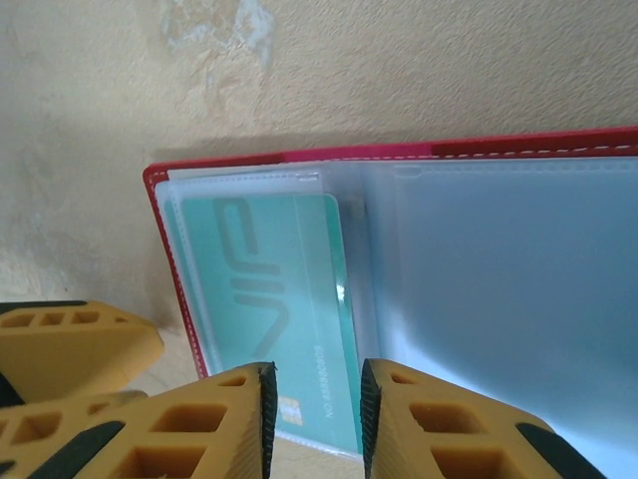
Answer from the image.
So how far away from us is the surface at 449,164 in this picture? Around 8.6 cm
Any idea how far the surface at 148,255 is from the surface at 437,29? Around 13.9 cm
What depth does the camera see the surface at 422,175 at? Around 8.9 cm
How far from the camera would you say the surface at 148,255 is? Around 16.7 cm
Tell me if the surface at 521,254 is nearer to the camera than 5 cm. No
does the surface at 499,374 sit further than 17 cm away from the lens No
